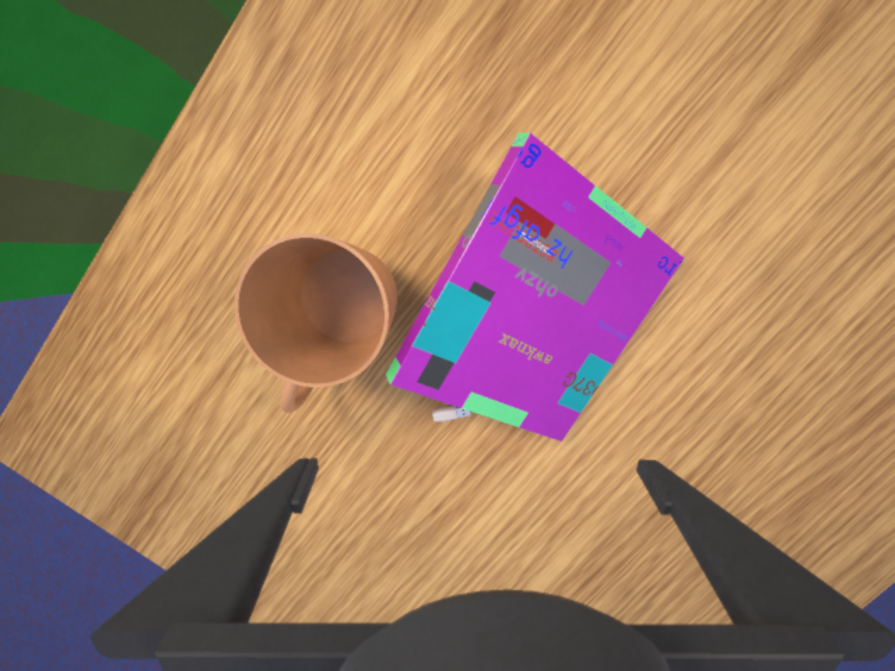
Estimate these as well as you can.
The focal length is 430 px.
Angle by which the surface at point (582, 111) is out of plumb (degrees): 90
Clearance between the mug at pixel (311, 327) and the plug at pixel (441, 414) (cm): 8.0
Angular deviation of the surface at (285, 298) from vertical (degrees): 6
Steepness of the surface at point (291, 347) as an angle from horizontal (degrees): 85
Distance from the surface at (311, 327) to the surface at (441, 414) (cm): 13.0
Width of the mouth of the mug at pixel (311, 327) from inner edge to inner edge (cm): 9.2
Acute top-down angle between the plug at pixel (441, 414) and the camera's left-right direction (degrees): 12
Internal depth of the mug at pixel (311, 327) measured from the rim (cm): 8.7
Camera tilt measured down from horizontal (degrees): 78
